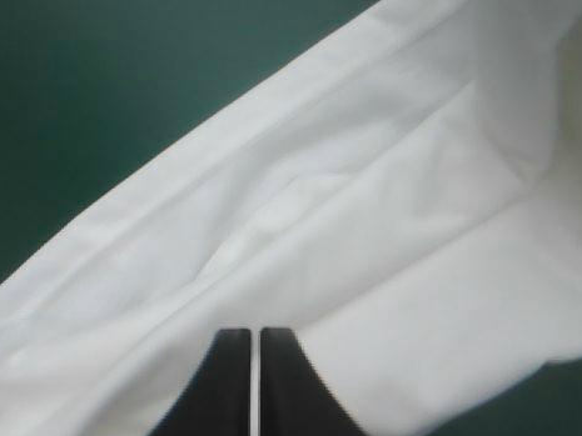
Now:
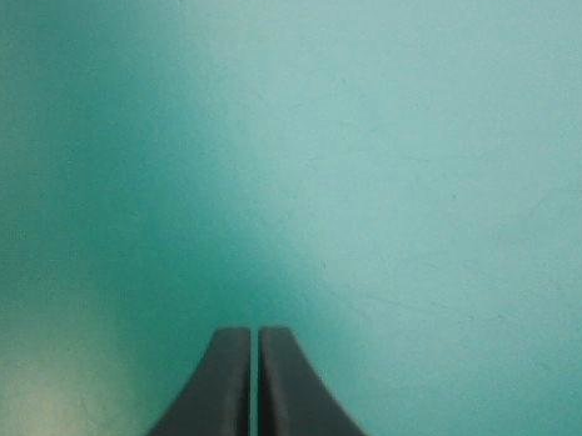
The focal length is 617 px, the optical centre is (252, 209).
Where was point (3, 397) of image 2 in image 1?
out of view
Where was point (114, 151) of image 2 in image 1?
out of view
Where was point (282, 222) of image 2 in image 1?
out of view
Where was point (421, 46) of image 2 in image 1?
hidden
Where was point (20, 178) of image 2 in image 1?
out of view
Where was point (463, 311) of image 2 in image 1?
out of view
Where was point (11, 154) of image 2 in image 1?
out of view
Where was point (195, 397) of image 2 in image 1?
on the gripper
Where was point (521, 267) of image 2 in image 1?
out of view
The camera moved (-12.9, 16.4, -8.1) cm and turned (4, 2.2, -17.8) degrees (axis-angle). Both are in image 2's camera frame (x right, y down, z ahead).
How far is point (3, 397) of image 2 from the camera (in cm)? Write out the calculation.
Match in image 1: out of view, so can't triangulate
Depth by eye ≈ 33.0 cm
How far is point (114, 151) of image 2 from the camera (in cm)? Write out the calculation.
Match in image 1: out of view, so can't triangulate
Depth by eye ≈ 34.3 cm
